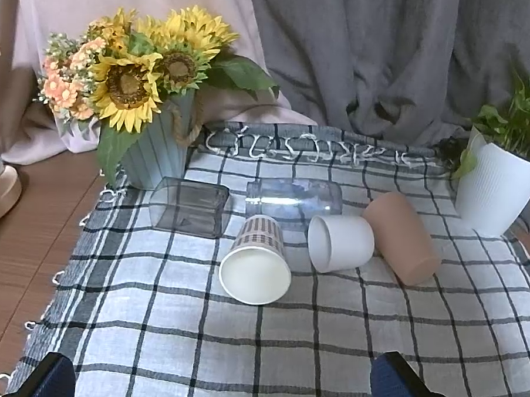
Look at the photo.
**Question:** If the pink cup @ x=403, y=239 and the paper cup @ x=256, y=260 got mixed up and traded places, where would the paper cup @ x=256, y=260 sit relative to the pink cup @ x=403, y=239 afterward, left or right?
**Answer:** right

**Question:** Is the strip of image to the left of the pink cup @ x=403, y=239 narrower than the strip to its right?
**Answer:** no

